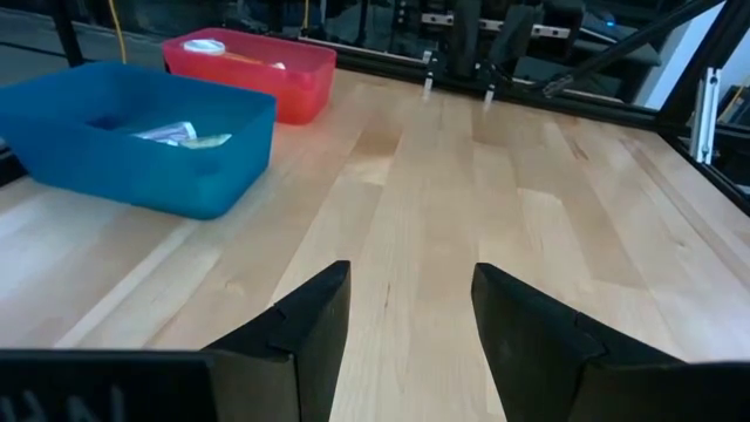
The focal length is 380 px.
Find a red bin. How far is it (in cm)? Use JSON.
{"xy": [240, 63], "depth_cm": 43.1}
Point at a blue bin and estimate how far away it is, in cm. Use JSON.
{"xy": [72, 111], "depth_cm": 33.6}
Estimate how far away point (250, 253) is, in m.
0.278
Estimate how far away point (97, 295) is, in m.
0.229
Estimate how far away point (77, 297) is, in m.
0.226
